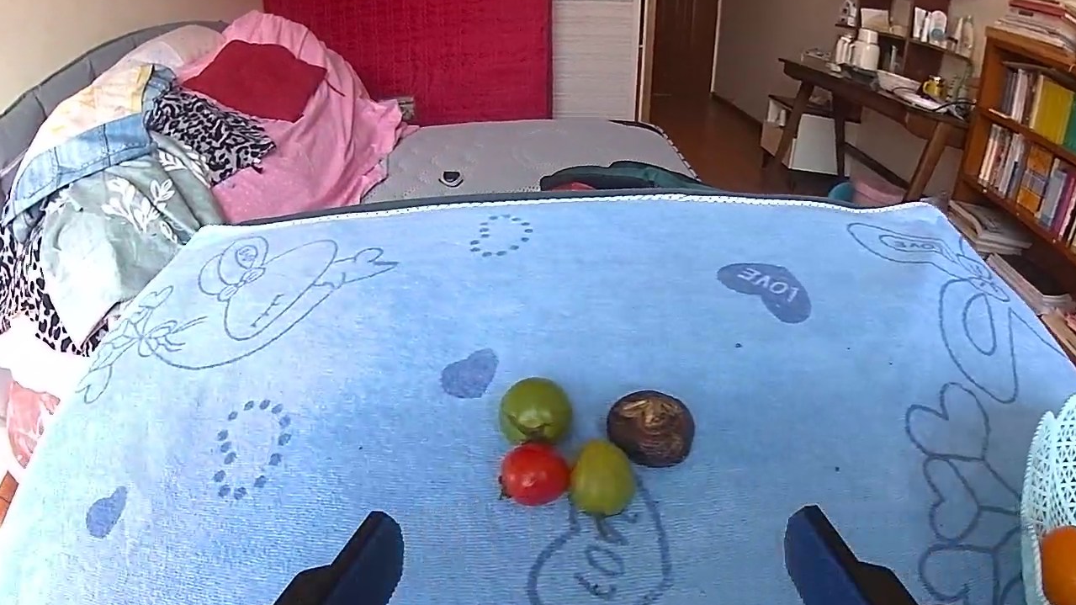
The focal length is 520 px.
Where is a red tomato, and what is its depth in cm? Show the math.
Position in the image: (536, 474)
Opposite edges: (500, 474), (569, 474)
Size in pixels = 569 − 500 = 69 px
Physical size ≈ 2.9 cm
Depth = focal length × physical size / size in pixels = 520 × 2.9 / 69 = 21.9 cm
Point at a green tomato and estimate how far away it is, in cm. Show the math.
Position in the image: (536, 405)
Opposite edges: (499, 409), (571, 411)
Size in pixels = √((571 − 499)² + (411 − 409)²) = 72 px
Physical size ≈ 3.3 cm
Depth = focal length × physical size / size in pixels = 520 × 3.3 / 72 = 23.8 cm
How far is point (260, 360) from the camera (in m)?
0.274
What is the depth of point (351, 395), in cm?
26.1
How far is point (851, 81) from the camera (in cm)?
165.4
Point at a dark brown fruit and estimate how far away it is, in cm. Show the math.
Position in the image: (652, 428)
Opposite edges: (606, 429), (694, 429)
Size in pixels = 694 − 606 = 88 px
Physical size ≈ 4.1 cm
Depth = focal length × physical size / size in pixels = 520 × 4.1 / 88 = 24.2 cm
